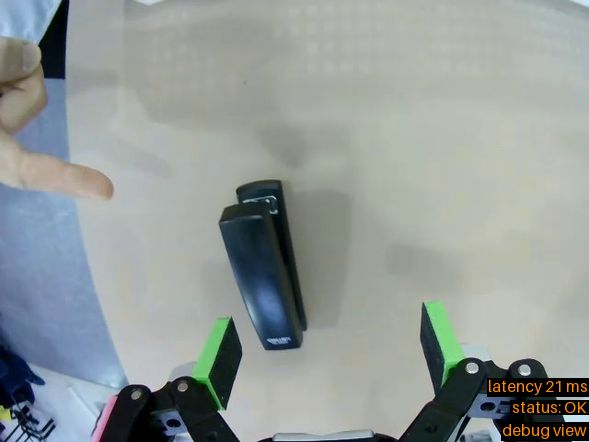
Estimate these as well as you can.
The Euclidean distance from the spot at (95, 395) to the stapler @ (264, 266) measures 214 cm.
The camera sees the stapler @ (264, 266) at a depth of 20 cm.
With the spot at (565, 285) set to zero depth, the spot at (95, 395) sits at 139 cm.
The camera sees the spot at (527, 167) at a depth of 21 cm.
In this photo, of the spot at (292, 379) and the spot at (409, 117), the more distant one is the spot at (292, 379).
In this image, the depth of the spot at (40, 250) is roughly 137 cm.
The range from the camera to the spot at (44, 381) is 169 cm.
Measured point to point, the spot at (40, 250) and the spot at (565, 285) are 194 cm apart.
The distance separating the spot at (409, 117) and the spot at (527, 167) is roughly 11 cm.
